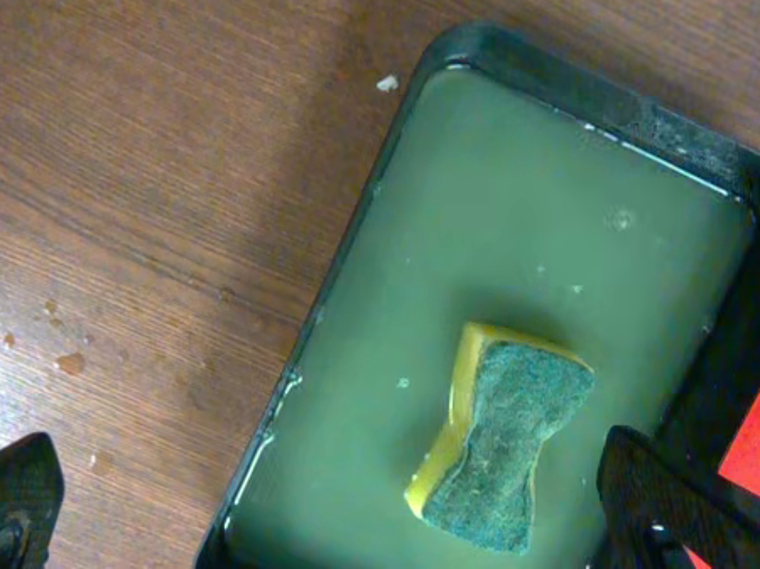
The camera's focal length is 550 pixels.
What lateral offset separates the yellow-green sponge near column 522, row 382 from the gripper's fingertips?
3.2 in right, more or less.
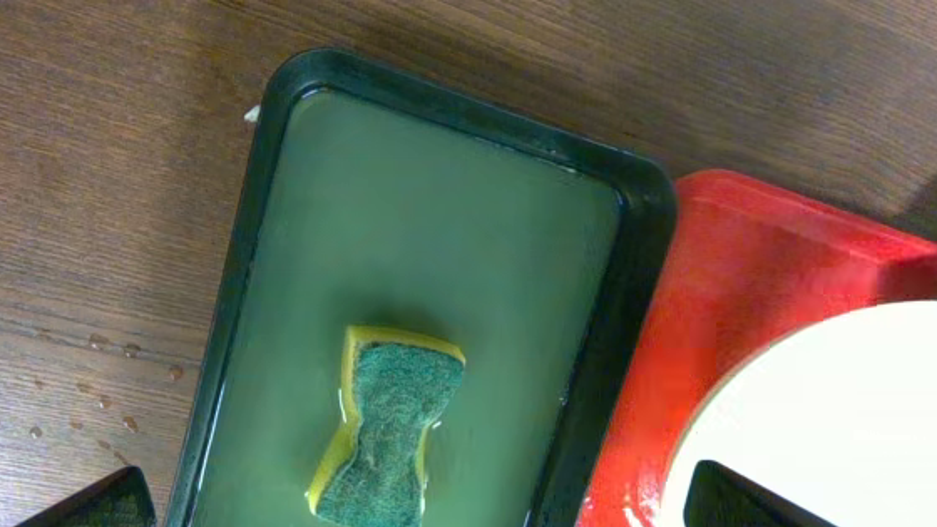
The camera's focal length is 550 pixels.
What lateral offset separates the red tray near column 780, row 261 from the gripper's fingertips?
8.1 in right, more or less.
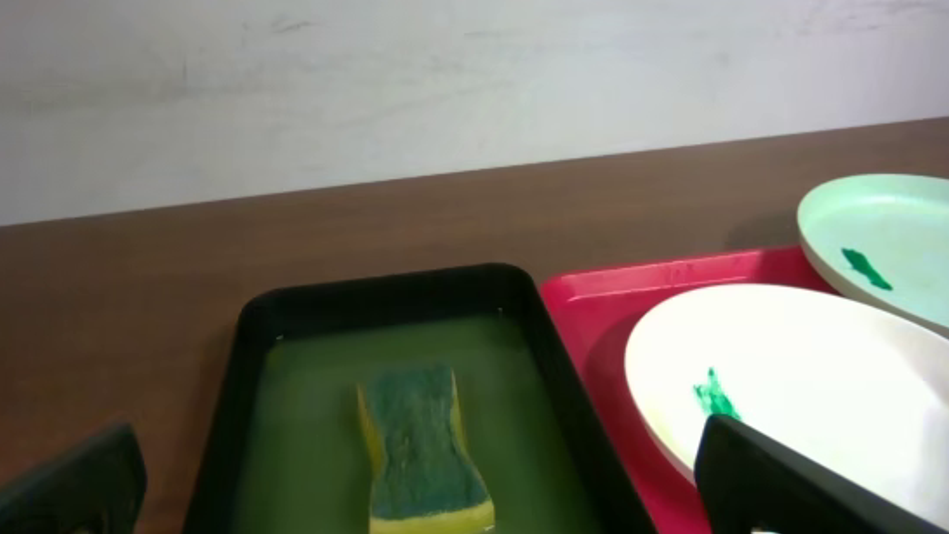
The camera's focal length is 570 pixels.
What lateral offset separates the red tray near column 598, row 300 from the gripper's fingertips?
4.9 in right, more or less.
